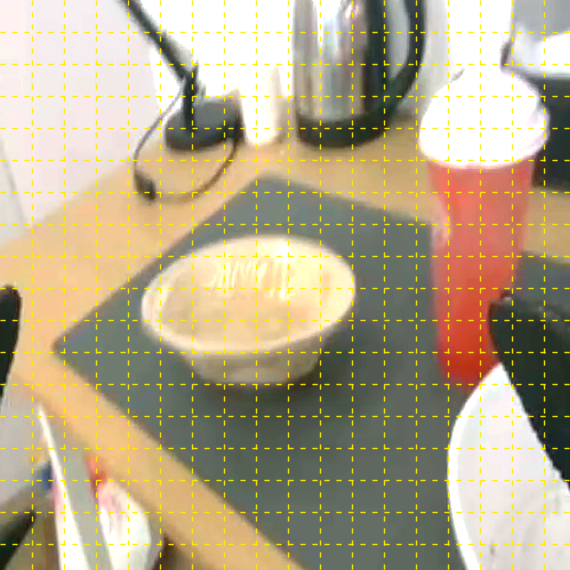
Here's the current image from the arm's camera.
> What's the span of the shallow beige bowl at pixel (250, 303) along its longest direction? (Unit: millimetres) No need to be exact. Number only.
205
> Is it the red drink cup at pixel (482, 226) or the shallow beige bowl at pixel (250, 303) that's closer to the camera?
red drink cup
